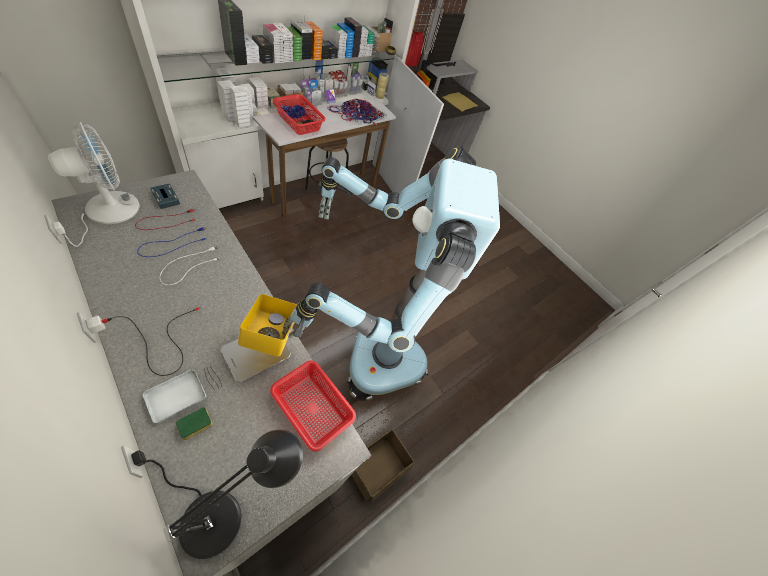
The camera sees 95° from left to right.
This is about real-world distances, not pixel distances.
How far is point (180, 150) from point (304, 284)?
1.222 m

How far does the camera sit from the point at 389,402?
7.569 feet

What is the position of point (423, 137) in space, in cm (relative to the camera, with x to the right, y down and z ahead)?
(32.4, -123.3, 287.1)

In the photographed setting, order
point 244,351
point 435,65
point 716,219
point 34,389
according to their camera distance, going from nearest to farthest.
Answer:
point 34,389, point 244,351, point 716,219, point 435,65

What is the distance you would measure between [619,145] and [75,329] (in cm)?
345.2

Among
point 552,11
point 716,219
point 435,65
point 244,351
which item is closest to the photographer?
point 244,351

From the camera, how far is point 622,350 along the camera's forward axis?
4.252 ft

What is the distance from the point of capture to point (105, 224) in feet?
5.173

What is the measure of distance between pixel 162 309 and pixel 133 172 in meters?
1.859

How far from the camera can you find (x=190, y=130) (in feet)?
7.715

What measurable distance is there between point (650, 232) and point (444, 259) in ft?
8.624

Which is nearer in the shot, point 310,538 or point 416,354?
point 310,538

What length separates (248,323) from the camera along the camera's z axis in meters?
1.255

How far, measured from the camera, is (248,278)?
156.9 centimetres

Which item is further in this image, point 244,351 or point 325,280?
point 325,280

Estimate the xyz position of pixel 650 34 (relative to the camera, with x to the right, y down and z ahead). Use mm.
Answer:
(1774, -1687, 2331)

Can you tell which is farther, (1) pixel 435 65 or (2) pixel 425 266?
(1) pixel 435 65

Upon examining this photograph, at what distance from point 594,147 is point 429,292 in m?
2.636

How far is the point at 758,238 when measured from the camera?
138.2 centimetres

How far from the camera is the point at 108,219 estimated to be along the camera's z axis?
1.573m

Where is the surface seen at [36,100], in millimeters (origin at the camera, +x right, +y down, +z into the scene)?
(-2014, -1087, 2030)

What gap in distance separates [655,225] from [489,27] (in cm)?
224.0

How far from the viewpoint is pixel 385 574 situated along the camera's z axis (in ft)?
2.823
